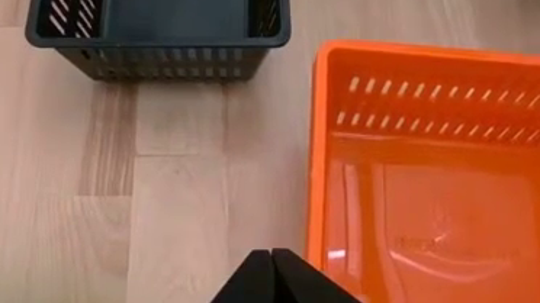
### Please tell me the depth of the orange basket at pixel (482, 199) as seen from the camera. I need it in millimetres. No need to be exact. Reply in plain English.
The depth is 233 mm.

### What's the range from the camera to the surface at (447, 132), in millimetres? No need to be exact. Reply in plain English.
Estimated at 236 mm.

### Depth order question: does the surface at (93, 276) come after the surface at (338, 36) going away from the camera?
no

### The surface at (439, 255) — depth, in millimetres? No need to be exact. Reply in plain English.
221 mm from the camera.

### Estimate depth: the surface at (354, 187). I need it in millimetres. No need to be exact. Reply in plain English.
That's 230 mm.

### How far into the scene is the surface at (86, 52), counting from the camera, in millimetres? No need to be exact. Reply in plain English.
The depth is 200 mm.

